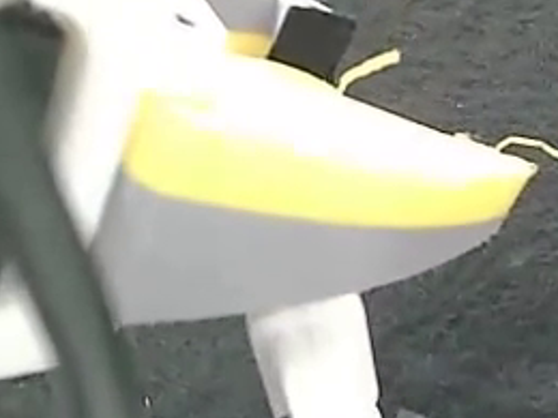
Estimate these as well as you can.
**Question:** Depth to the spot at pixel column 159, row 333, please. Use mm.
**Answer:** The depth is 220 mm.

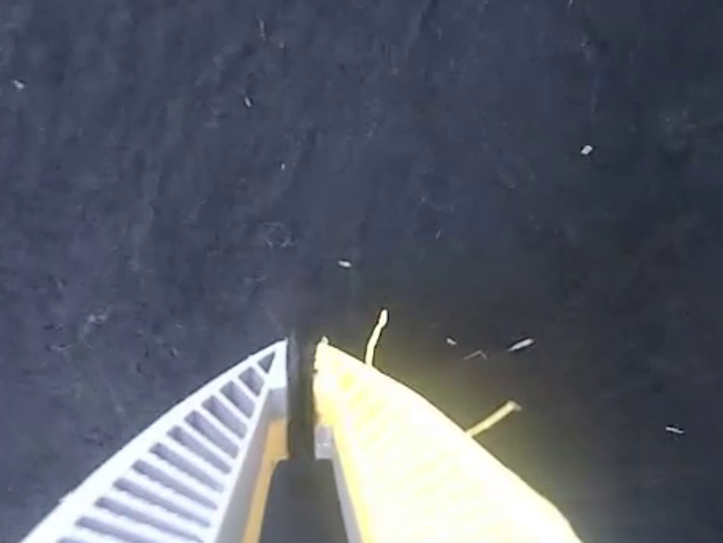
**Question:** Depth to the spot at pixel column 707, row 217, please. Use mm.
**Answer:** The depth is 145 mm.

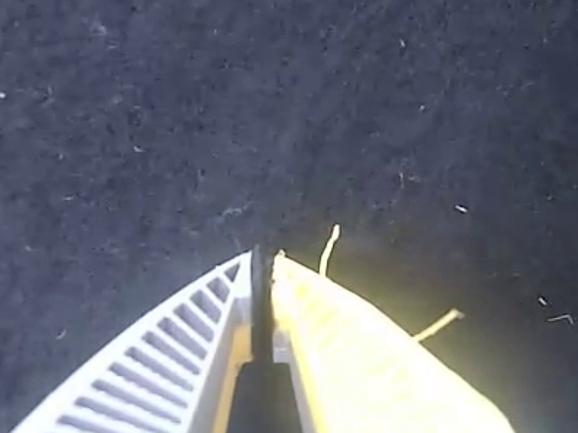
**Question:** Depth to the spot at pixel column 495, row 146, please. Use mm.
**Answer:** The depth is 132 mm.

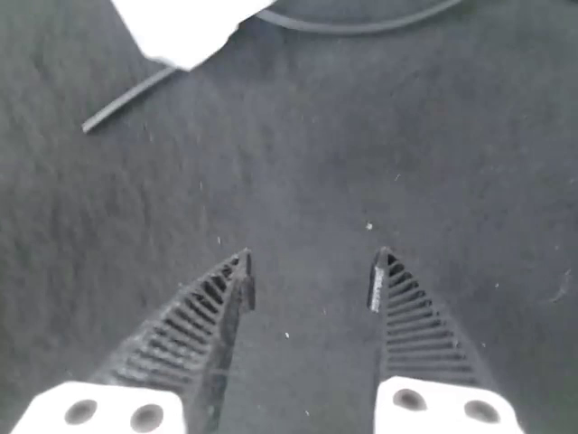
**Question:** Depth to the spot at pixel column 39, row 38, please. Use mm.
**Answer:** The depth is 162 mm.

